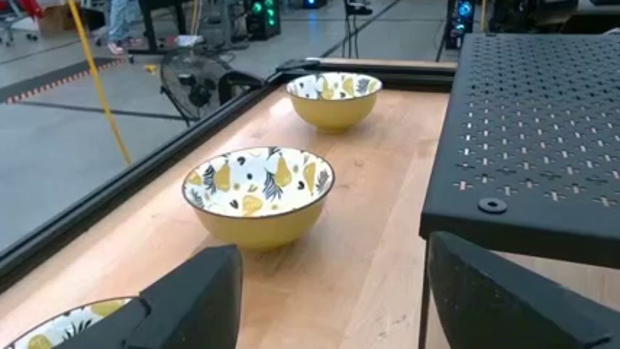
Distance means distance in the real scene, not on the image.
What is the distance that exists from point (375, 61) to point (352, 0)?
386mm

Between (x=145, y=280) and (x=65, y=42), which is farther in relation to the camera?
(x=65, y=42)

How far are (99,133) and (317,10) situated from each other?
11.949 ft

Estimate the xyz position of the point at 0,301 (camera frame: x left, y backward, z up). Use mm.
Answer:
(235, -343, -97)

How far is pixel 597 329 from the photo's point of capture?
63 millimetres

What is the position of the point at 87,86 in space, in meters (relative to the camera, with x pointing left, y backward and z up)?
(1.846, -3.775, 0.734)

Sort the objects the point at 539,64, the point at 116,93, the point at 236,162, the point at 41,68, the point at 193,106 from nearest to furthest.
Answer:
the point at 539,64
the point at 236,162
the point at 193,106
the point at 116,93
the point at 41,68

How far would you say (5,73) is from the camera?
14.197 feet

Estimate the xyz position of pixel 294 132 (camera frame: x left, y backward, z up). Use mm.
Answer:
(21, -612, 55)

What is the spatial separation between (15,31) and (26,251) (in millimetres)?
6341

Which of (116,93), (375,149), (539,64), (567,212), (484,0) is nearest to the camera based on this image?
(567,212)

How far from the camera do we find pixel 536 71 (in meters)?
0.317

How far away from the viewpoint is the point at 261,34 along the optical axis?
4900mm

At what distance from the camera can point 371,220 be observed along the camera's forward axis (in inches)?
16.63

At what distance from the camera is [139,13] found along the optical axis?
4633 mm

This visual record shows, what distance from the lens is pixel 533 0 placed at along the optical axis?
2.017 feet

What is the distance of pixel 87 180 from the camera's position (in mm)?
2339

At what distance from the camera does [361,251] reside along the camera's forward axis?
38.4 cm

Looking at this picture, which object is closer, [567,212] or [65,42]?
[567,212]

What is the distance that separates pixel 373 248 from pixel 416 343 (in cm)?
10.1

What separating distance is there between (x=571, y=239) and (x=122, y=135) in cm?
297.2

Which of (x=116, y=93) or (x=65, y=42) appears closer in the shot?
(x=116, y=93)

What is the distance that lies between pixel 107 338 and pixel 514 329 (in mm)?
59
